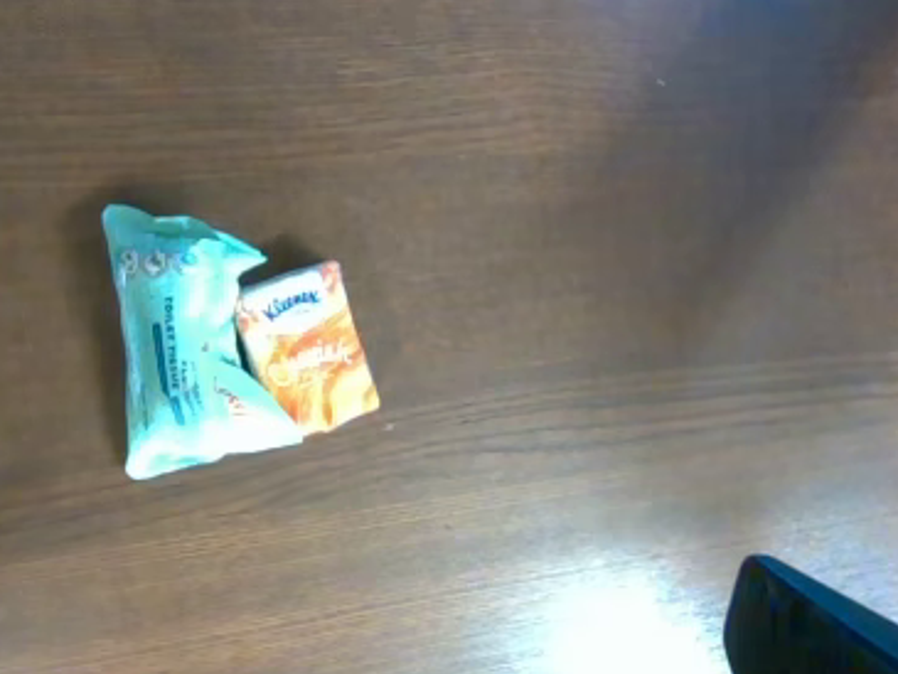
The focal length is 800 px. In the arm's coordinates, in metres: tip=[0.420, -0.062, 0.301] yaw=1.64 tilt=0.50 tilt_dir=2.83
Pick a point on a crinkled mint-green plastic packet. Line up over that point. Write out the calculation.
Crinkled mint-green plastic packet: at (202, 412)
Going straight down, the gripper lands at: (217, 401)
Gap right in the image ≈ -0.006 m
Gap up in the image ≈ -0.005 m
Image right, in the arm's axes = (cos(yaw), sin(yaw)) = (cos(1.64), sin(1.64)) = (-0.069, 0.998)
Image up, in the arm's axes = (-sin(yaw), cos(yaw)) = (-0.998, -0.069)
Move = gap right × image right + gap up × image up = -0.006 × (-0.069, 0.998) + (-0.005) × (-0.998, -0.069) = (0.005, -0.006) m
Target = tip + move = (0.420, -0.062) + (0.005, -0.006) = (0.425, -0.068) m
Distance to move = √(0.005² + (-0.006)²) = 0.008 m
Lined up to begin with (within 0.02 m)? 0.008 < 0.02, so yes
